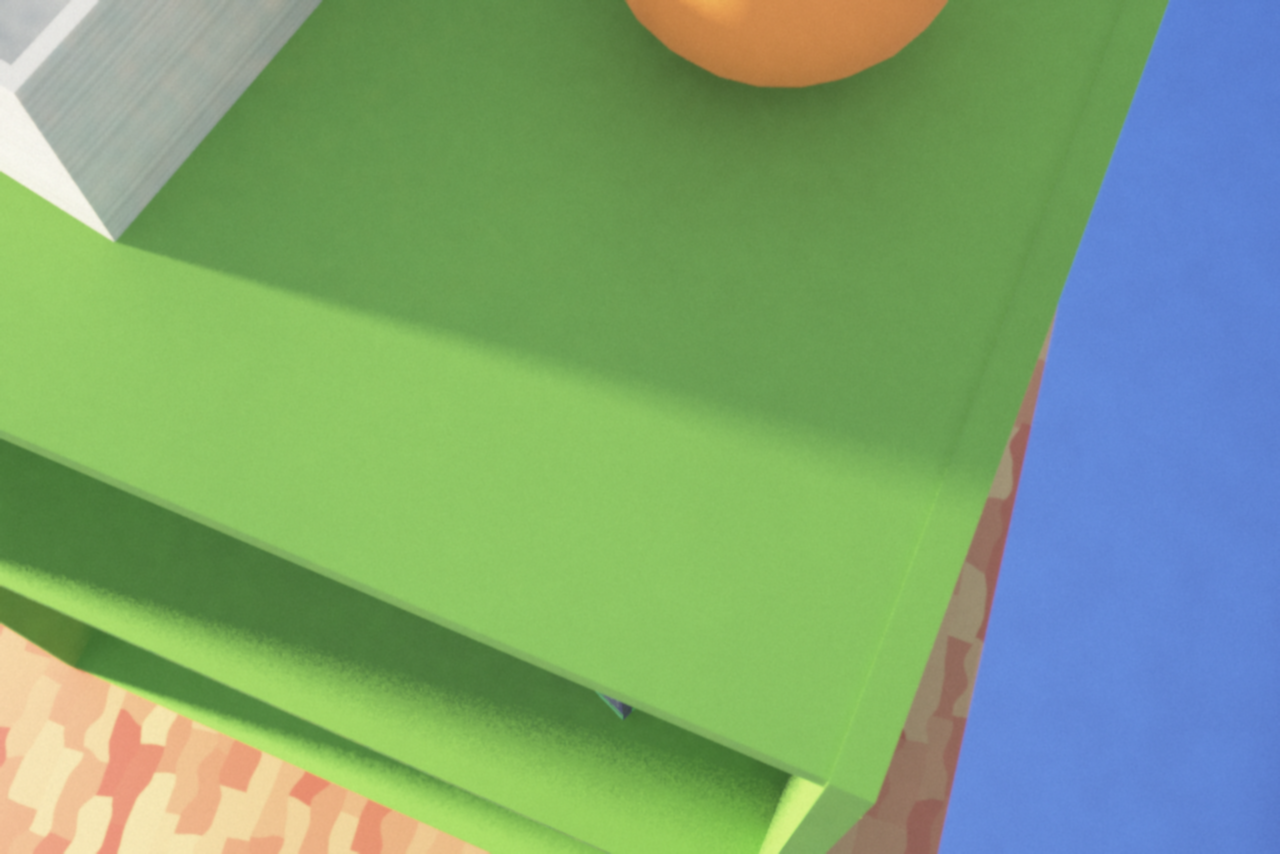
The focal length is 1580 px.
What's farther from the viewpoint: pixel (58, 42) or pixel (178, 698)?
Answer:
Pixel (178, 698).
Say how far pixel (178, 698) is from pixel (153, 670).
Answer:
0.8 inches.
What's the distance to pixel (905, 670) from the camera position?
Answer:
9.2 inches.
